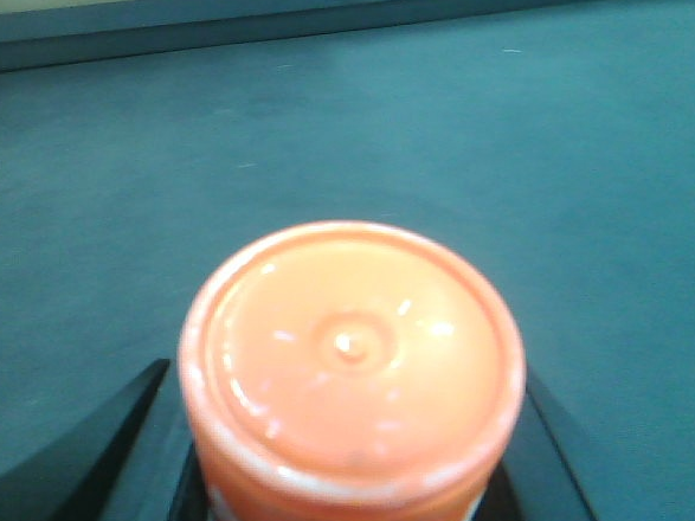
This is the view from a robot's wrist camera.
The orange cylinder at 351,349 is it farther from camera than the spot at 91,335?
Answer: no
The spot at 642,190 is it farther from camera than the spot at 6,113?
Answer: no
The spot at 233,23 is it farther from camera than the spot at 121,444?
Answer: yes
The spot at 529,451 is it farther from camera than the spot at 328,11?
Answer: no
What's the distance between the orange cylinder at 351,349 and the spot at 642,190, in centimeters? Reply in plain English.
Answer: Approximately 59.8 cm.
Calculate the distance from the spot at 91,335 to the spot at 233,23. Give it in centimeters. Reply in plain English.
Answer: 47.6 cm
